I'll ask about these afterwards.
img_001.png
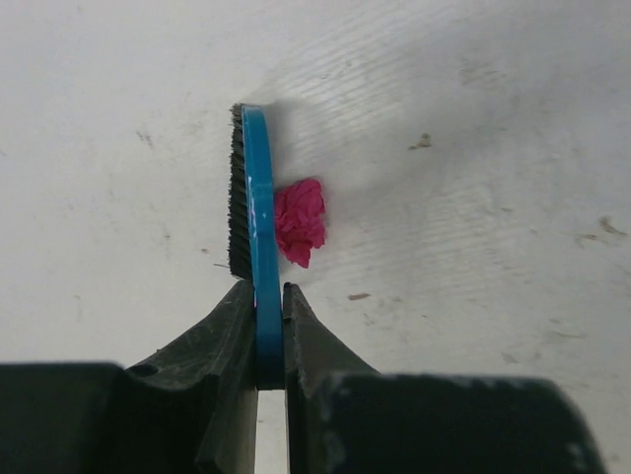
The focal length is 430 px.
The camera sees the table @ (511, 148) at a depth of 8.2 inches.
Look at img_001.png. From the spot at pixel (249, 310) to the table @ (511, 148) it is 6.2 inches.
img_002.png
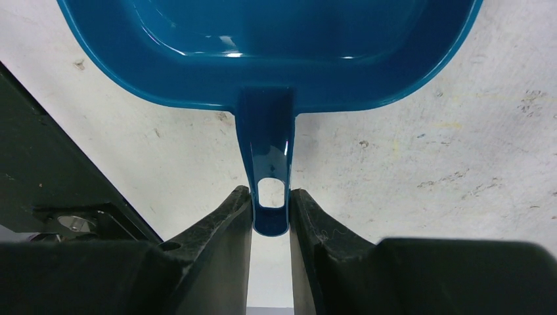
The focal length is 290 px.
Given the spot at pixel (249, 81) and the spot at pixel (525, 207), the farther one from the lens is the spot at pixel (525, 207).
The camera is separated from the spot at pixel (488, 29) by 4.4 inches.
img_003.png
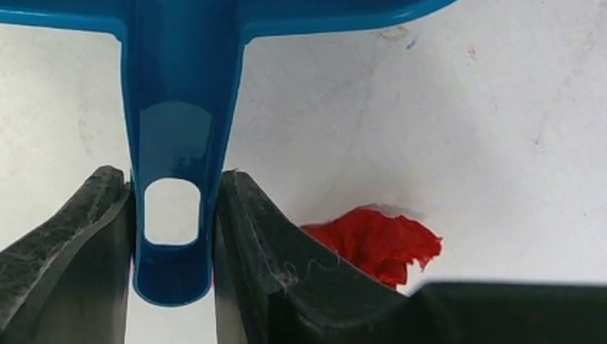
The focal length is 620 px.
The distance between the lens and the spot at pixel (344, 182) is 8.4 inches.
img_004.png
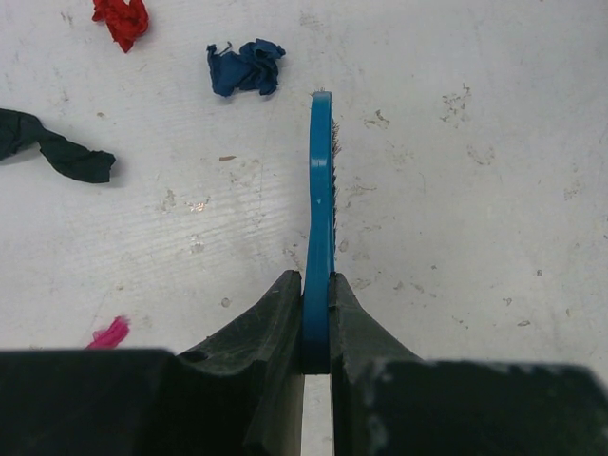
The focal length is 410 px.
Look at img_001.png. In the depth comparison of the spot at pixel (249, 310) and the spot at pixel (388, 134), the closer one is the spot at pixel (249, 310).
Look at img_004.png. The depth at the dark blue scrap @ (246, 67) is 12.1 inches.
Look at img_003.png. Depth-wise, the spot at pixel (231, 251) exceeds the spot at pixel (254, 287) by 1.2 inches.
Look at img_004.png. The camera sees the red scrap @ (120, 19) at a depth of 11.6 inches.
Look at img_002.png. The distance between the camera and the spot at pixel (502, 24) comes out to 4.3 inches.
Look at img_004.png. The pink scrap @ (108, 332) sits 11.9 inches from the camera.
